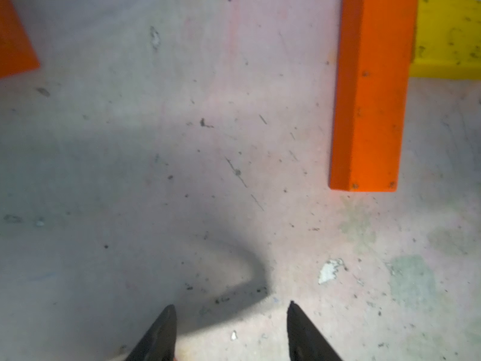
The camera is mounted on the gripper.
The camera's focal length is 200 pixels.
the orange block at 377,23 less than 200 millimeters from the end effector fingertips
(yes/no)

yes

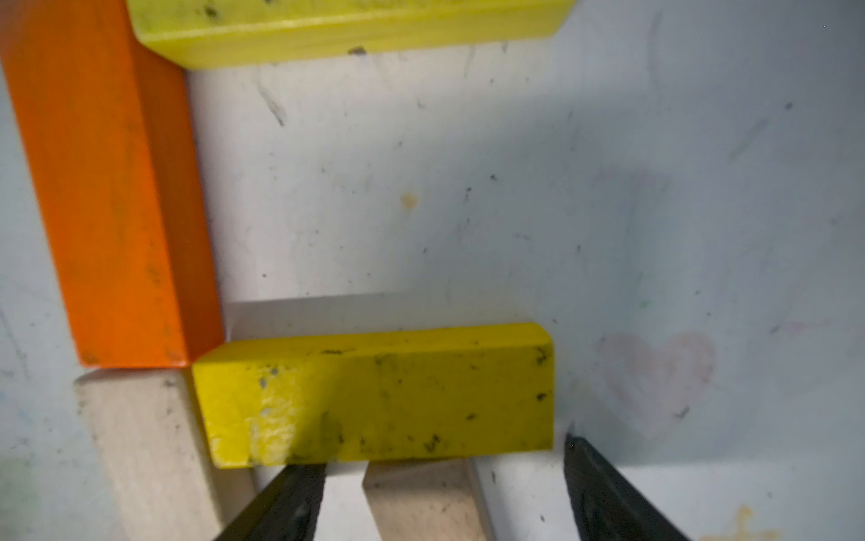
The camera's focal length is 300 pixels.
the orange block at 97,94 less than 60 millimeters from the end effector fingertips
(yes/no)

no

